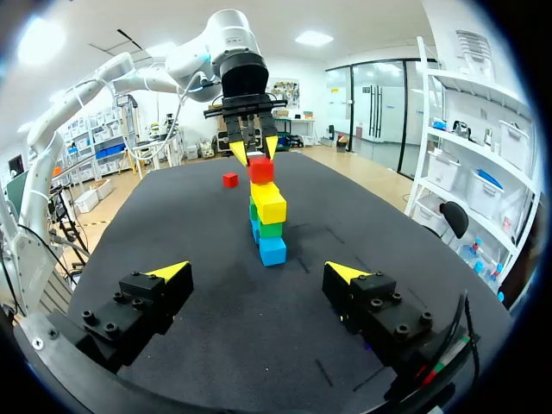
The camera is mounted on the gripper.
Query: which way does the green cube at pixel <269, 230> move in the image to get to the red cube at pixel <261, 167>, up or down?
Result: up
Query: Would a finger opening of 1.8 centimeters be too small for the red cube at pixel <261, 167>? (Y/N)
Result: Y
Query: From the red cube at pixel <261, 167>, is the blue cube at pixel <272, 247> down or up in the frame?
Result: down
